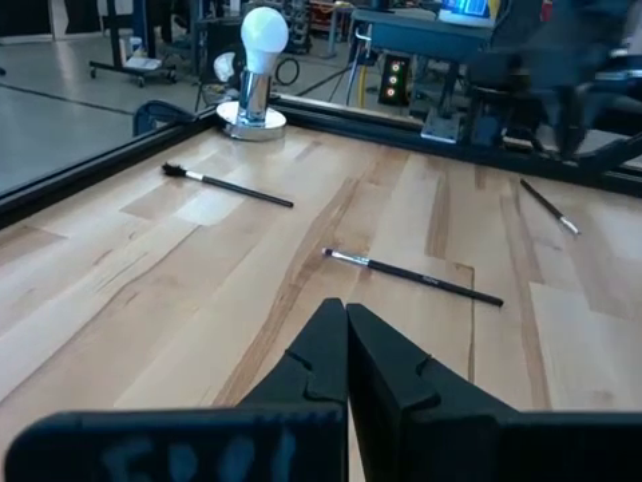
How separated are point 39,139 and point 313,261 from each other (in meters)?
2.901

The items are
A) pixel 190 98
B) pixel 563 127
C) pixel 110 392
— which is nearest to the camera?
pixel 110 392

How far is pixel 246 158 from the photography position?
517 millimetres

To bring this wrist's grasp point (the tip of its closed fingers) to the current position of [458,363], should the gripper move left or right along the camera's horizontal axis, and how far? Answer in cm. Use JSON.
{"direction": "right", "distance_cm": 7.7}

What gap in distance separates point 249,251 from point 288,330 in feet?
0.313

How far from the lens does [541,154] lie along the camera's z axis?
593mm

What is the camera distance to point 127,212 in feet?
1.241

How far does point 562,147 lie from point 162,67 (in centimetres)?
413.5

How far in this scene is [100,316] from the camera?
26.5 cm

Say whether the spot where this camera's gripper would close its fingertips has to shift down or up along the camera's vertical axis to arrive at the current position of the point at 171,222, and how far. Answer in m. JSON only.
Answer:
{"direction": "up", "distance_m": 0.036}

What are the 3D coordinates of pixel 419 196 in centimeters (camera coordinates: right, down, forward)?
(10.8, -4.9, 48.3)

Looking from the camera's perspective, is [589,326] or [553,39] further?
[553,39]

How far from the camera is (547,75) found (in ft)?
1.184

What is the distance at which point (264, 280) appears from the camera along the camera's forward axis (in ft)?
1.044

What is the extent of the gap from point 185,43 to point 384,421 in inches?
181.87

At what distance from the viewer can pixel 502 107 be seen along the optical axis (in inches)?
22.33

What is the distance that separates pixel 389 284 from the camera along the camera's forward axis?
33.2 centimetres

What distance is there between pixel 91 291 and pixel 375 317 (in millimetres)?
251

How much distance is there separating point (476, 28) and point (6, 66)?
4641 millimetres

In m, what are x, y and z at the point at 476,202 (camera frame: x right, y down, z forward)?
(0.173, -0.042, 0.487)

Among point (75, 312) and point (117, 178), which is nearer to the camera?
point (75, 312)

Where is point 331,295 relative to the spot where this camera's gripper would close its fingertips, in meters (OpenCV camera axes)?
(0.000, 0.019, 0.203)

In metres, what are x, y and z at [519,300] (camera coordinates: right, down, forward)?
(0.152, 0.046, 0.335)

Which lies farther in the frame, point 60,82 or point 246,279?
point 60,82

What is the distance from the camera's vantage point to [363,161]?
0.555 m

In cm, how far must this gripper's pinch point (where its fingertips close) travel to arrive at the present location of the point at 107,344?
19.4

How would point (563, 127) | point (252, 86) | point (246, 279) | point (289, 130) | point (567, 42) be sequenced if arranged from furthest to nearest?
point (289, 130) > point (252, 86) > point (563, 127) > point (567, 42) > point (246, 279)
